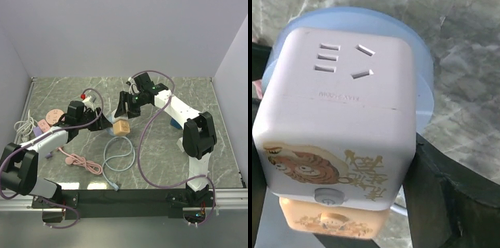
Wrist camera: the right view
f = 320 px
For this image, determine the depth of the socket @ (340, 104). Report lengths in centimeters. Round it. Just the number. 11
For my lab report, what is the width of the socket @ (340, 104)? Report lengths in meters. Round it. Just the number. 0.05
